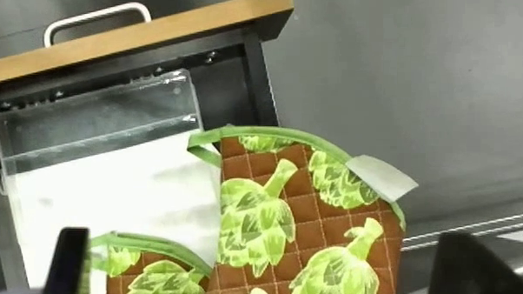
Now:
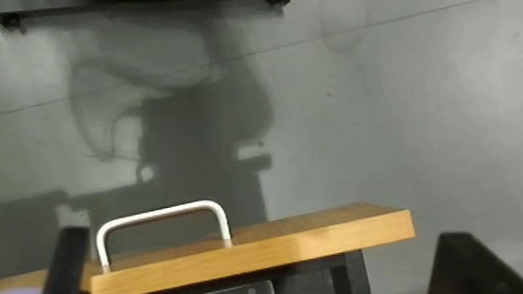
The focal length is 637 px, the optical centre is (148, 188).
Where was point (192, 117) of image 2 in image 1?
hidden
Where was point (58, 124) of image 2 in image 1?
hidden
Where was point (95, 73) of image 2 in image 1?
[80, 0]
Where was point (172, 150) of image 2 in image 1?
hidden
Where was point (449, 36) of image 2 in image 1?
out of view
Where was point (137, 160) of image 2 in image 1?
hidden
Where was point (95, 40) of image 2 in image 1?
out of view
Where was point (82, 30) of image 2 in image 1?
out of view
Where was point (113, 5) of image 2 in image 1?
out of view
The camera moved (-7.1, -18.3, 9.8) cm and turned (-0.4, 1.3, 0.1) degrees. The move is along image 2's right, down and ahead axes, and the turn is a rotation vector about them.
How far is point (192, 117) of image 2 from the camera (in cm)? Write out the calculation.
Same point in image 1: hidden, so can't triangulate
Estimated depth ≈ 125.3 cm
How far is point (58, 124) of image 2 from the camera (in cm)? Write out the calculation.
Same point in image 1: hidden, so can't triangulate
Estimated depth ≈ 127.2 cm
